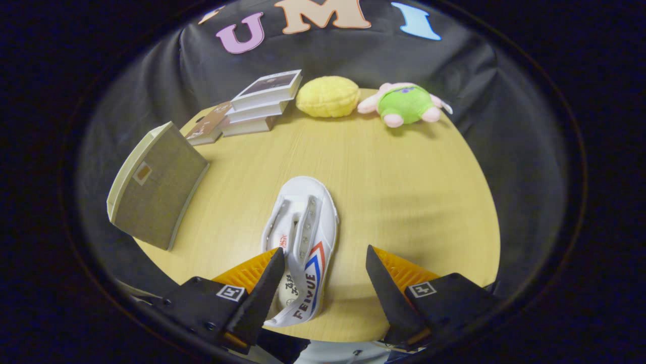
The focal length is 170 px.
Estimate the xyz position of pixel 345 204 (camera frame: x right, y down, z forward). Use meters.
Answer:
(0.029, 0.029, 0.258)

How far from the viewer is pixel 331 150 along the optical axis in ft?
1.080

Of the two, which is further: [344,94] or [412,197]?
[344,94]

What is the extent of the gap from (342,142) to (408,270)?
0.996 ft

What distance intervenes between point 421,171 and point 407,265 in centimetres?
23.2

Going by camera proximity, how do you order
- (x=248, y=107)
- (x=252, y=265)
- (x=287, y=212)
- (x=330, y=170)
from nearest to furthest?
(x=252, y=265) → (x=287, y=212) → (x=330, y=170) → (x=248, y=107)

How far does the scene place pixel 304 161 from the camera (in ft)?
1.053

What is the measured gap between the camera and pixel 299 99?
35.6 centimetres

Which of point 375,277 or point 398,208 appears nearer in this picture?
point 375,277

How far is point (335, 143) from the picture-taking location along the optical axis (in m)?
0.339

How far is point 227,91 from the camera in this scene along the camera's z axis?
2.120 ft

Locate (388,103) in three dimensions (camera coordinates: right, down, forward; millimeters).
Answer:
(136, -214, 303)

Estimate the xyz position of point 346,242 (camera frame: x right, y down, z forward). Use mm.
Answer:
(29, 88, 222)

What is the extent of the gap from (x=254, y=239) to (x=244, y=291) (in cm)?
18.9

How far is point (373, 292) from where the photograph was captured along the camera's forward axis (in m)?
0.174

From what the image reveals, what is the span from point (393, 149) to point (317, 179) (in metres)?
0.169

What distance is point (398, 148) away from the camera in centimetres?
31.1

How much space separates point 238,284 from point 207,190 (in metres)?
0.325

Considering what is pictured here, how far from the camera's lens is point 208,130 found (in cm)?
38.9

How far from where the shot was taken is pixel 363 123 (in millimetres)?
371

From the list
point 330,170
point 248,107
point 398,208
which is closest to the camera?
point 398,208

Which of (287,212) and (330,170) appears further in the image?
(330,170)

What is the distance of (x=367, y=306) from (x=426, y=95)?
0.464 m
